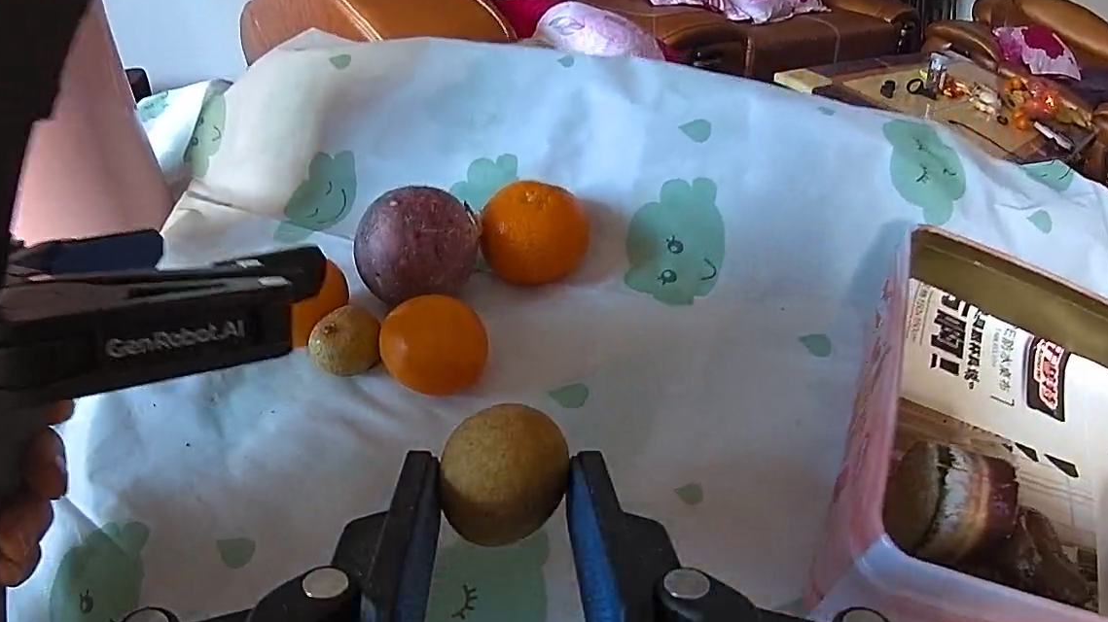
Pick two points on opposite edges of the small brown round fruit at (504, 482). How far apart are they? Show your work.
Actual size ≈ 2.9 cm
Edge pixels: (504, 403), (504, 544)
Size in the image = 544 − 403 = 141 px
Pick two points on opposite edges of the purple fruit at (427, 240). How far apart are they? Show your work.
Actual size ≈ 4.9 cm
Edge pixels: (354, 253), (479, 231)
Size in the image = √((479 − 354)² + (253 − 231)²) = 127 px
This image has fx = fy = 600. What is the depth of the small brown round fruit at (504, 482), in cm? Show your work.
Depth = focal length × actual size / size in the image = 600 × 2.9 / 141 = 12.3 cm
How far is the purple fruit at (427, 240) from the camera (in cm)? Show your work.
Depth = focal length × actual size / size in the image = 600 × 4.9 / 127 = 23.1 cm
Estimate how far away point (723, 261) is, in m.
0.244
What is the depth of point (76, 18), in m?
0.098
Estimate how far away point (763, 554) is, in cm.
15.0
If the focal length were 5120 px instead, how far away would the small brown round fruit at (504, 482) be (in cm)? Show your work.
Depth = focal length × actual size / size in the image = 5120 × 2.9 / 141 = 105.3 cm
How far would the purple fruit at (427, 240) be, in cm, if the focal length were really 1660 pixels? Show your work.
Depth = focal length × actual size / size in the image = 1660 × 4.9 / 127 = 64.0 cm
